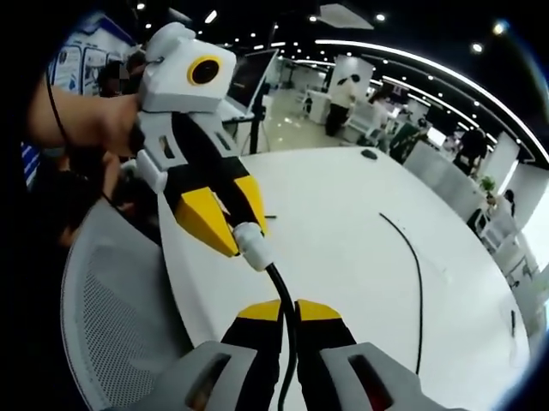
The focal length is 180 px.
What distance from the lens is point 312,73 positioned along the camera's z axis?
173.22 inches

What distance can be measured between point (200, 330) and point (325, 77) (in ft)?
20.433

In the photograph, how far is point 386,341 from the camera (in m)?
0.233

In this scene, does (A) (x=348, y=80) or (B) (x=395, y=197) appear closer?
(B) (x=395, y=197)

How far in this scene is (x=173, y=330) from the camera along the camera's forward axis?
206mm

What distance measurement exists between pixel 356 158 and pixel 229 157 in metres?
0.806

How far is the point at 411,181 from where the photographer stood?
789 millimetres

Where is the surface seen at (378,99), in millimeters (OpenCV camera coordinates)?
(1802, -2141, 2575)

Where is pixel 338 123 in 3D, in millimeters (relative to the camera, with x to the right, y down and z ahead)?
(1123, -1817, 3242)

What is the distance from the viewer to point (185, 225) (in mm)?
102

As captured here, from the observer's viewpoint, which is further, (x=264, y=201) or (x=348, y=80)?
(x=348, y=80)

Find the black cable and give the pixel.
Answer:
[282, 295]

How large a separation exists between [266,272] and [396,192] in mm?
629

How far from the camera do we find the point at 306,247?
374mm

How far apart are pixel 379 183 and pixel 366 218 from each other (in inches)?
10.74

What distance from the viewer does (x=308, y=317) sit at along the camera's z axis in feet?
0.265

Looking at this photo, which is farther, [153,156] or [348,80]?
[348,80]

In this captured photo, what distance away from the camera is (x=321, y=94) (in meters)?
3.543
